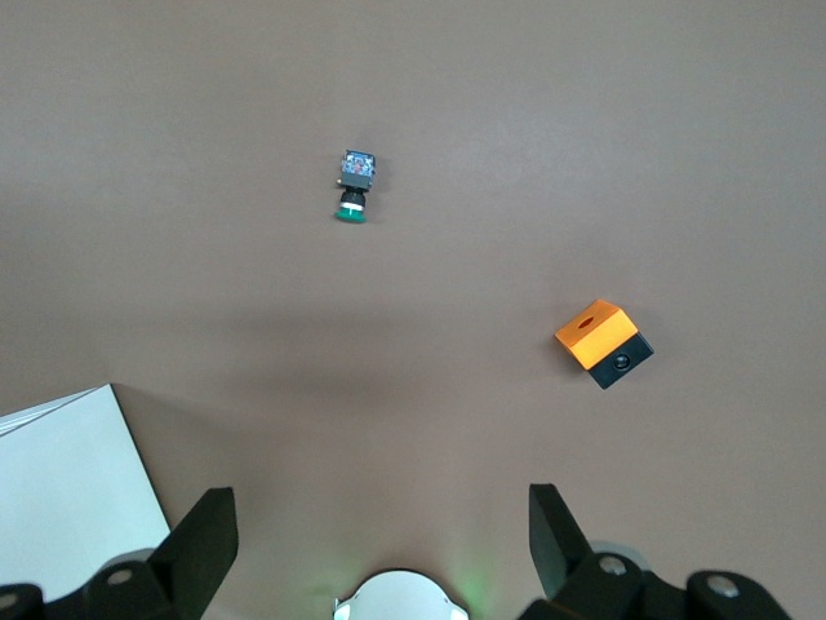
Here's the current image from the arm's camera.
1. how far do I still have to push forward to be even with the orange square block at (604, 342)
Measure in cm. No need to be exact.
39 centimetres.
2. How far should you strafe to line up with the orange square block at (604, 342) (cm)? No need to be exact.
22 centimetres to the right.
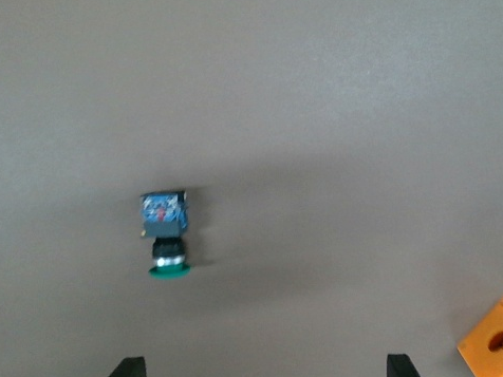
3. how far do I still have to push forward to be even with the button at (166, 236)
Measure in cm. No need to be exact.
21 centimetres.
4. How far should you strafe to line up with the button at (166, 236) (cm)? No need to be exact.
10 centimetres to the left.
